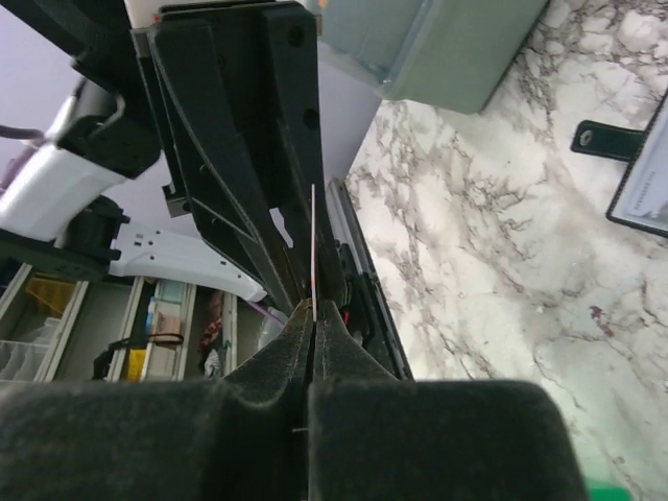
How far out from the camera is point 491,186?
1.323ft

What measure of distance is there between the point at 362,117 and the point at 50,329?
2364 mm

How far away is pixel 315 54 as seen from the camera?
6.55 inches

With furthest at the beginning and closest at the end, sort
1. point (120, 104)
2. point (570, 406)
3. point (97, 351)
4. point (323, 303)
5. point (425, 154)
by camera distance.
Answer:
point (97, 351) → point (425, 154) → point (570, 406) → point (120, 104) → point (323, 303)

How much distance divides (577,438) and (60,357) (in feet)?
8.27

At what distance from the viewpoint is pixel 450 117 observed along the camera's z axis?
493 millimetres

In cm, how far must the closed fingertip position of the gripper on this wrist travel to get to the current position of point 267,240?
3.7

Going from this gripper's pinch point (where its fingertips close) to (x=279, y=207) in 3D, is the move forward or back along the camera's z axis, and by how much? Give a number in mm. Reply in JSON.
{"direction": "forward", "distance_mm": 46}

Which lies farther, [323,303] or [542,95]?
[542,95]

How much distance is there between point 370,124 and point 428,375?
0.50 metres

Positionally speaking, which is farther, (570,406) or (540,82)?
(540,82)

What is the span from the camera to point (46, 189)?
0.34m

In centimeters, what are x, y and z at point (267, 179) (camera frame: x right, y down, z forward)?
(-3.1, -3.3, 18.4)

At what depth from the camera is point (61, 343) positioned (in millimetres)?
2185

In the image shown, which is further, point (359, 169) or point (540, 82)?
point (359, 169)

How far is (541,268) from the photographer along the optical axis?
0.33 metres

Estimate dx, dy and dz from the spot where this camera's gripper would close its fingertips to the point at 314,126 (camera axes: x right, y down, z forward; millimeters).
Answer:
(-4, -74, 25)

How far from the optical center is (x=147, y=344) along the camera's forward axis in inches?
89.27

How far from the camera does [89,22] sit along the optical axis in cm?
20.1

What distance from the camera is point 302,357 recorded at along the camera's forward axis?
0.296 ft

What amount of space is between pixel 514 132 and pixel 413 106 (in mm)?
225

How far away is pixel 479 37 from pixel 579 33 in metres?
0.08

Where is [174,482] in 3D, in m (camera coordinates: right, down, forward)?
(-0.012, 0.016, 0.029)

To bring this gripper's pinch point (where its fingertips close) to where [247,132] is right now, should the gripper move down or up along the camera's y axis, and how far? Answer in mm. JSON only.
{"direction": "up", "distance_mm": 70}

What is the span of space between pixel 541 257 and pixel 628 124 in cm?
11.2

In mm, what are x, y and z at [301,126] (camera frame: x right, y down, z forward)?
(-15, -53, 170)

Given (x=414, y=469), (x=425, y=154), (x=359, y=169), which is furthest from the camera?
(x=359, y=169)
